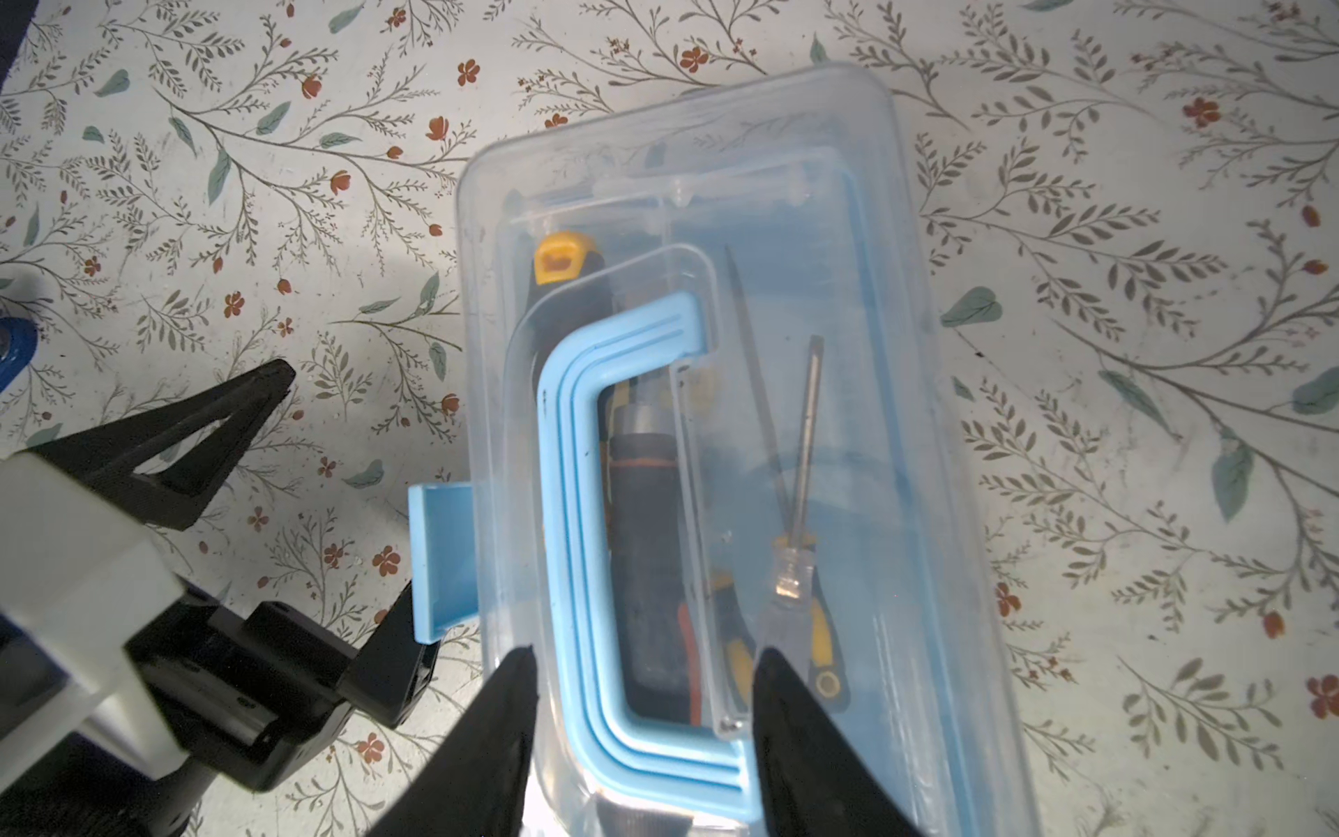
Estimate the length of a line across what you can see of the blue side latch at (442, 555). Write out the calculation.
Actual size ≈ 4.7 cm
Edges: (439, 483), (447, 629)
Size in pixels = √((447 - 439)² + (629 - 483)²) = 146 px
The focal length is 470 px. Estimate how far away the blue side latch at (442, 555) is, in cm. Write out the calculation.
Depth = focal length × actual size / size in pixels = 470 × 4.7 / 146 = 15.1 cm
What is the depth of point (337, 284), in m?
0.303
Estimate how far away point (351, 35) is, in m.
0.324
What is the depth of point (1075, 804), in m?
0.210
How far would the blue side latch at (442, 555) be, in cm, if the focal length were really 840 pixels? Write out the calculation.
Depth = focal length × actual size / size in pixels = 840 × 4.7 / 146 = 27.0 cm
